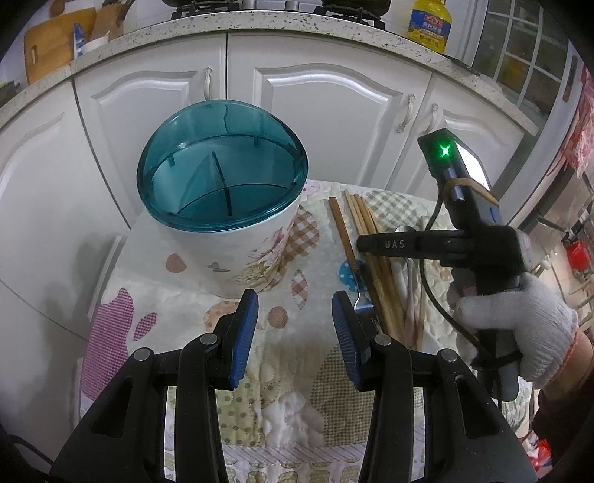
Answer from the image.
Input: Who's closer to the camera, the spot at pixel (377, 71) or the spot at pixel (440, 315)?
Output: The spot at pixel (440, 315)
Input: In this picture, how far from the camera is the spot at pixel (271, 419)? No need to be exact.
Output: 6 inches
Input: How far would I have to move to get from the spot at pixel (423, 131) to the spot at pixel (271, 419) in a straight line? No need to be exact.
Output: 25 inches
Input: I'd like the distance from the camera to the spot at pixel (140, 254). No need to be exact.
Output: 9 inches
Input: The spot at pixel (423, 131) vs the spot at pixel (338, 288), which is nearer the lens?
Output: The spot at pixel (338, 288)
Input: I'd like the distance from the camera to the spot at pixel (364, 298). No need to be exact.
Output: 9 inches
